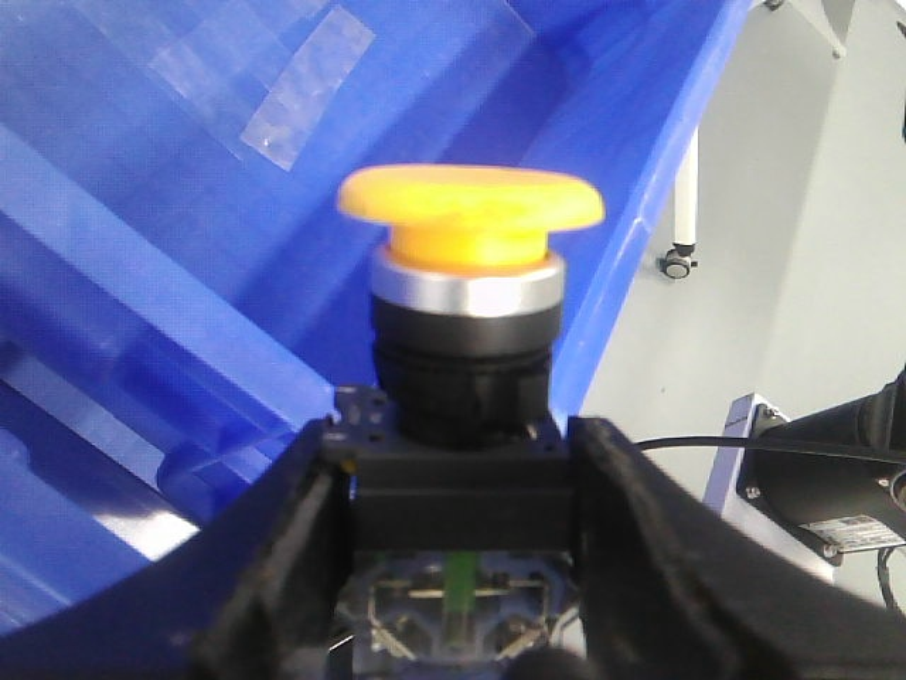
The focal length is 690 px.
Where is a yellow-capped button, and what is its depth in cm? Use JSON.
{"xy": [457, 218], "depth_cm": 9.7}
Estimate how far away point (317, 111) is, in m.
0.407
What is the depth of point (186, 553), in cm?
7.8
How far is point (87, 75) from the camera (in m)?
0.336
